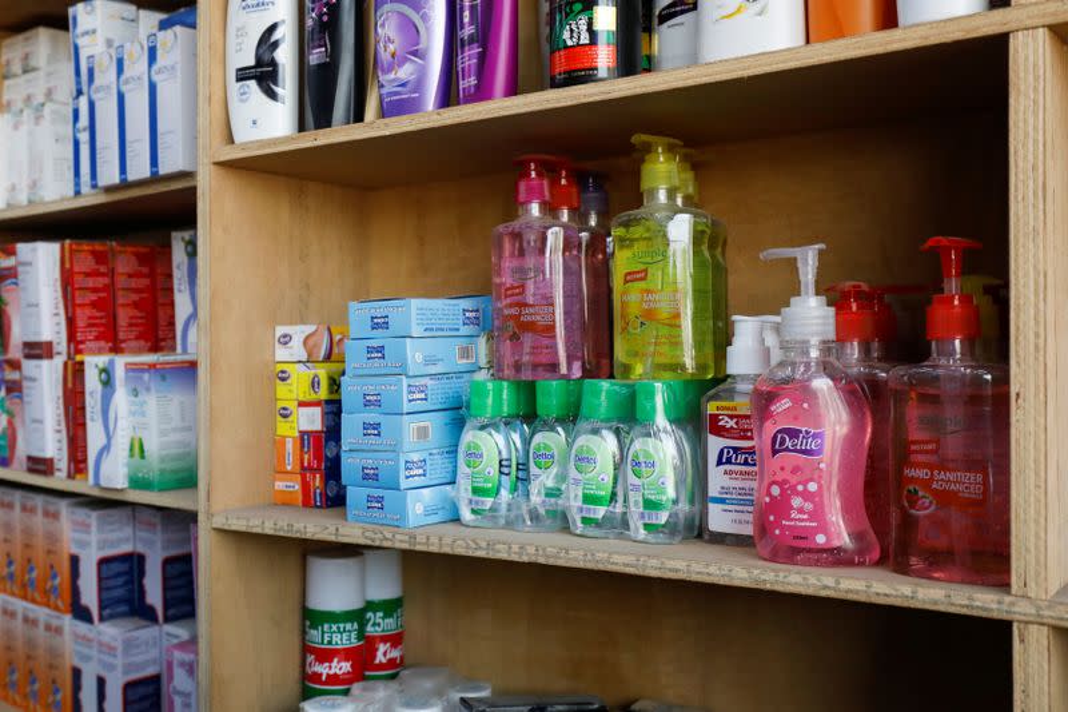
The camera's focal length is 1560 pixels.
I need the width of the clear plastic container near column 658, row 468. In cm, please.

4.4 cm

So how far away from us is the pink liquid soap bottle near column 952, row 446 in this picture, in cm?

86.5 cm

distance camera the clear plastic container near column 658, row 468
In cm, please.

96.9 cm

Looking at the picture, what's the actual width of the pink liquid soap bottle near column 952, row 446, in cm?

6.4 cm

The clear plastic container near column 658, row 468: how long, in cm?

10.1 cm

